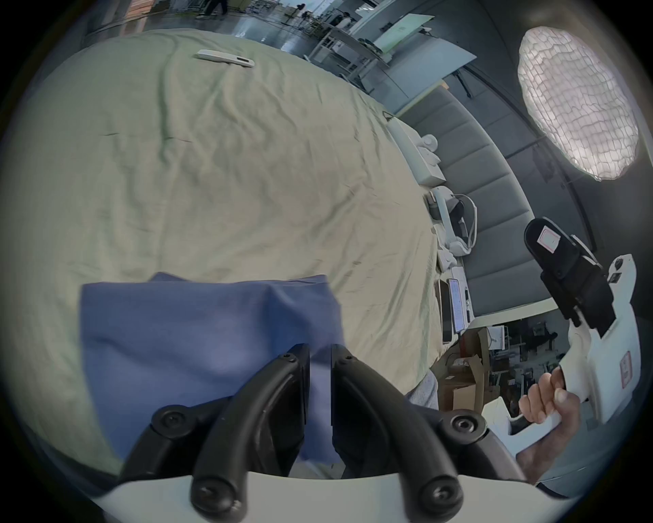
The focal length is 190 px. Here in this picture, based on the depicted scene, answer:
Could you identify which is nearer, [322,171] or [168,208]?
[168,208]

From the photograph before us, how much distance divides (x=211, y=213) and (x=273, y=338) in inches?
5.57

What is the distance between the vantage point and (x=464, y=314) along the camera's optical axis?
51.9 centimetres

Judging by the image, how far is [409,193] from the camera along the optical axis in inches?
20.07

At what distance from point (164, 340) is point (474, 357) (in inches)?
66.17

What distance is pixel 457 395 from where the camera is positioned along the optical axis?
0.857m

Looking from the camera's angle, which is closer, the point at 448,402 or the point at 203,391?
the point at 203,391

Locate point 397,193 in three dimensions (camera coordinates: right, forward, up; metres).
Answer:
(0.183, 0.455, 0.178)

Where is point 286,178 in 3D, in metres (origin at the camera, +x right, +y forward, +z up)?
(-0.056, 0.252, 0.117)

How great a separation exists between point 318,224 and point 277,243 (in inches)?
2.82

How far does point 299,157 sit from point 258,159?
0.075m

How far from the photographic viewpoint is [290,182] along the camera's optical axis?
0.835 ft

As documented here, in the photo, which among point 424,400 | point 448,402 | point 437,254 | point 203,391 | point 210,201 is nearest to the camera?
point 203,391

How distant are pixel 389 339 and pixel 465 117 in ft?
3.243

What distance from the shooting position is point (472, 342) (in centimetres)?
144.1

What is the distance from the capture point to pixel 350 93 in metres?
0.588

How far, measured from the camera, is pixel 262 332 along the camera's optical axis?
0.531ft

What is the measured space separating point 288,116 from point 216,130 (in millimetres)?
164

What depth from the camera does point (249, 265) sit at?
18.6 centimetres

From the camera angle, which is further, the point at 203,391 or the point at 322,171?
the point at 322,171

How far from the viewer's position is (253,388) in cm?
6.2

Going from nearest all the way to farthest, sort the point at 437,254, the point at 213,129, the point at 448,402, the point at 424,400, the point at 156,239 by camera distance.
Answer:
the point at 156,239 → the point at 213,129 → the point at 424,400 → the point at 437,254 → the point at 448,402

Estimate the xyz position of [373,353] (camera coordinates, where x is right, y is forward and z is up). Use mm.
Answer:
(66, 246, -127)
